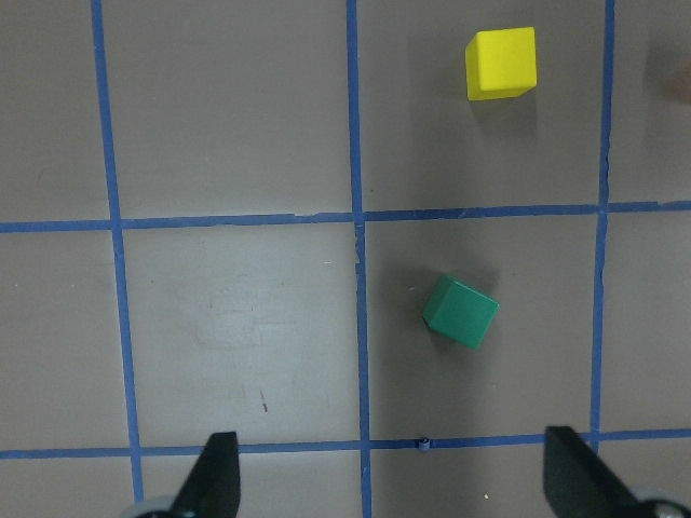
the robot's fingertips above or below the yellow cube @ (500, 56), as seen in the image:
below
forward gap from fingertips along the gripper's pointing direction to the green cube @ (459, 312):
29.3 cm
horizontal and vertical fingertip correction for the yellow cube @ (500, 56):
11.5 cm right; 20.1 cm up
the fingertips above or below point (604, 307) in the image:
below
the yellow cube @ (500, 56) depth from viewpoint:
42.9 cm
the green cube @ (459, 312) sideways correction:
8.6 cm right
